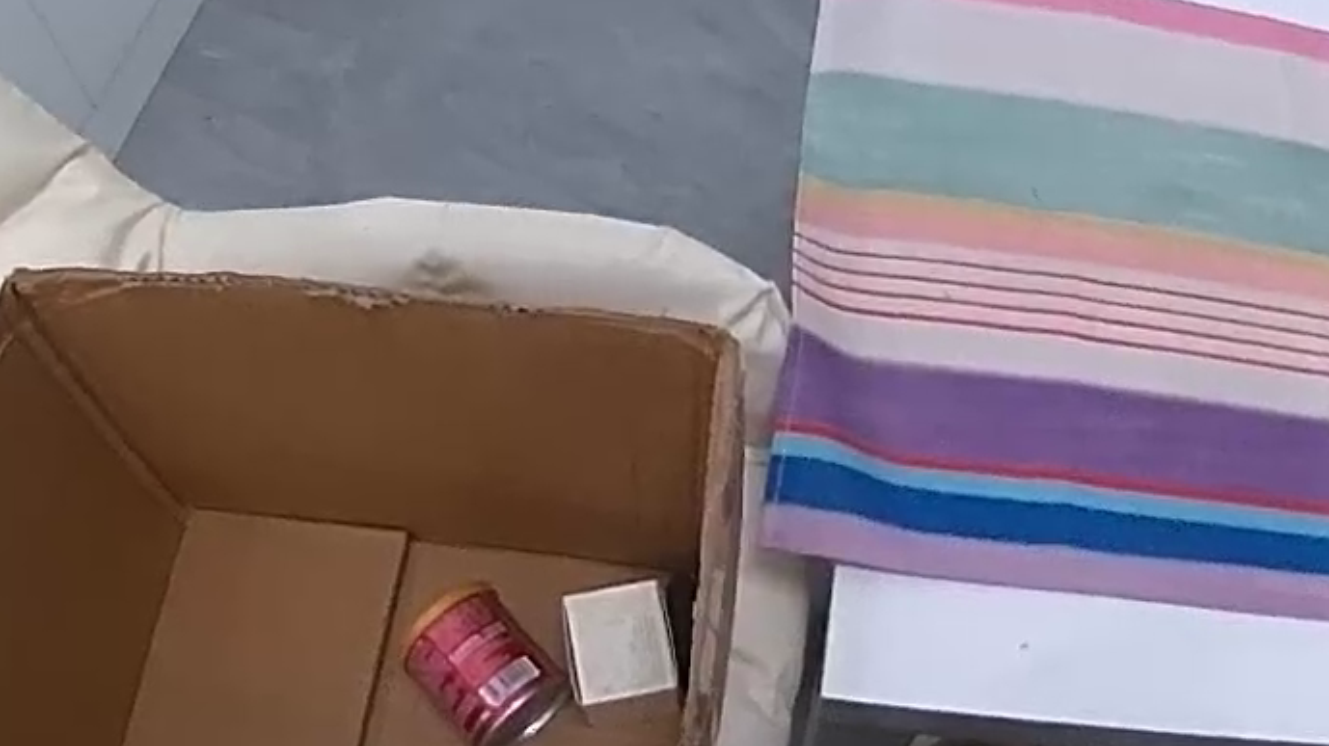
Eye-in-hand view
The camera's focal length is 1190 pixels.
1. The open cardboard box at pixel (56, 583) gets reached by a sideways scan starting at the image centre if the scan goes which way, right or left? Return JSON.
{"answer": "left"}
2. Which way should the gripper drift, left or right, to steer clear of the grey floor strip? Return JSON.
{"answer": "right"}
3. After flipping this image so top swaps with bottom, is the grey floor strip on the left or right? Return JSON.
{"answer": "left"}
4. If I push the open cardboard box at pixel (56, 583) from its right side, will it move toward the centre or away from the centre of the photo? Return JSON.
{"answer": "away from the centre"}
